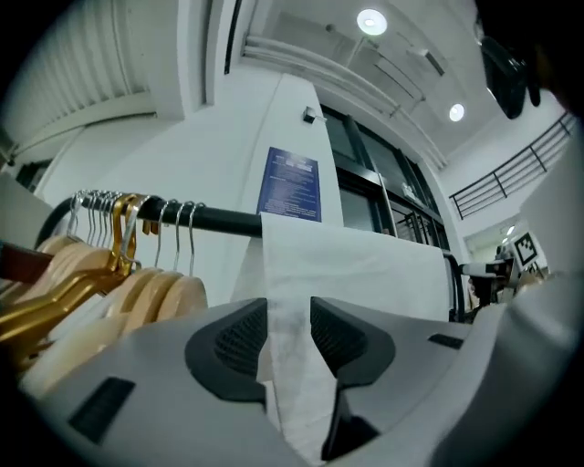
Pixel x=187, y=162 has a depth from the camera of 0.529 metres.
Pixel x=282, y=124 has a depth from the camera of 0.835 metres.
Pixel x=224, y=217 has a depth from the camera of 0.126 metres.
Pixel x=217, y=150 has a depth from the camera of 0.602 metres.
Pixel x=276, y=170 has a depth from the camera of 0.654 metres.
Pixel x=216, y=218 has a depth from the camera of 0.123 metres.
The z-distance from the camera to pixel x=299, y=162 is 0.725 metres.
